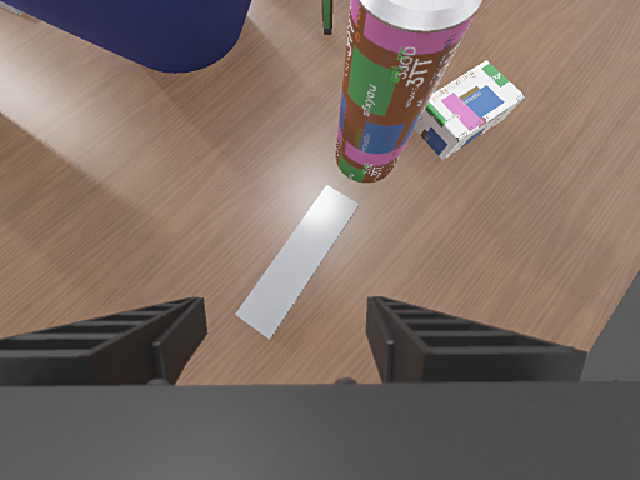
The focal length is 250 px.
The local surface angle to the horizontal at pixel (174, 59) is 58°.
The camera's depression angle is 76°.
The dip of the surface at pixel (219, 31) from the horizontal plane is 58°.
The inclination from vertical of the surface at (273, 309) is 90°.
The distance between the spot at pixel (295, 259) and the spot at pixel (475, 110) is 19 centimetres.
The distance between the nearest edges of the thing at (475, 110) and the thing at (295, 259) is 9 centimetres.
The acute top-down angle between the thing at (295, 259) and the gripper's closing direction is 56°.
